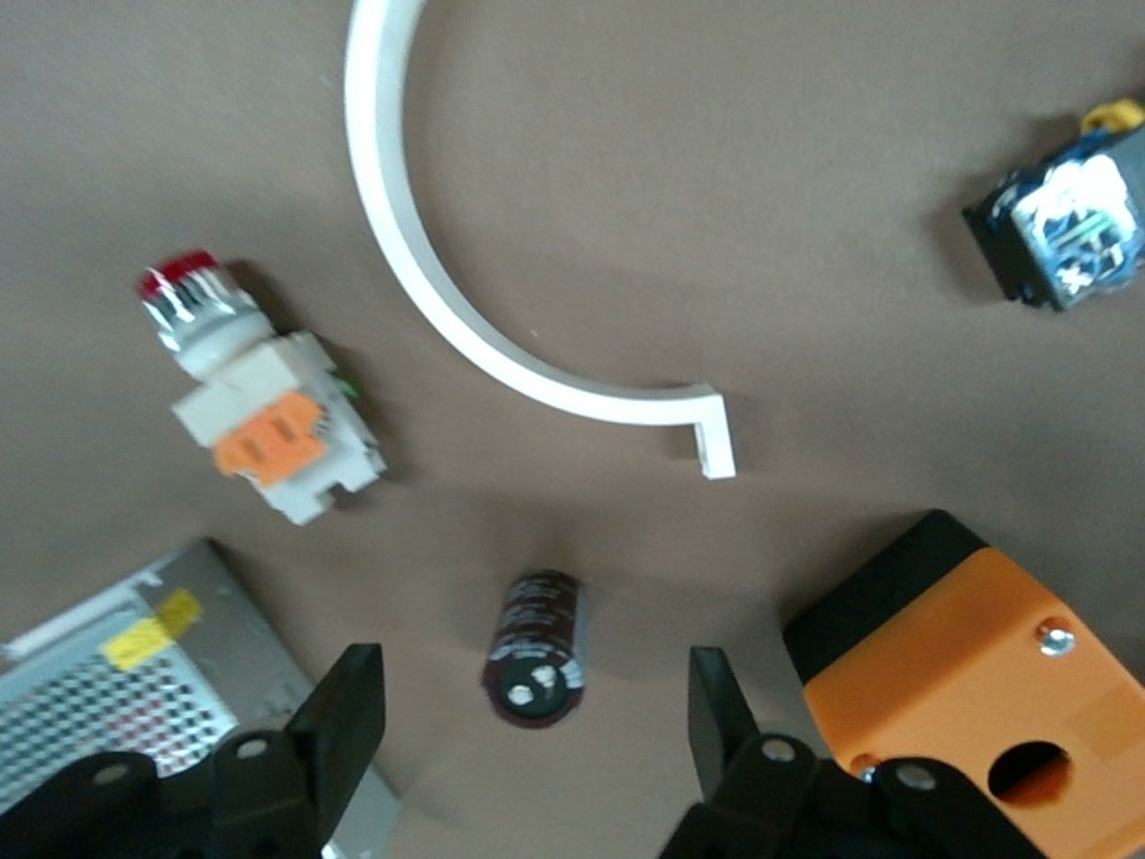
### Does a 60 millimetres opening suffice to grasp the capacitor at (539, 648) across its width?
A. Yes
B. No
A

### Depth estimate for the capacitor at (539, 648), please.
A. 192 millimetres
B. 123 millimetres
A

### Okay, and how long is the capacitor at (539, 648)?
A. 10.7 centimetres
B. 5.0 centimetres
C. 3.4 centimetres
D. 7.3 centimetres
B

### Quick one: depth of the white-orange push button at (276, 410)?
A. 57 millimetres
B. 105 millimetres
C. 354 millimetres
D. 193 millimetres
D

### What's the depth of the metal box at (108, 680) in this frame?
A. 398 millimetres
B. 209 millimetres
B

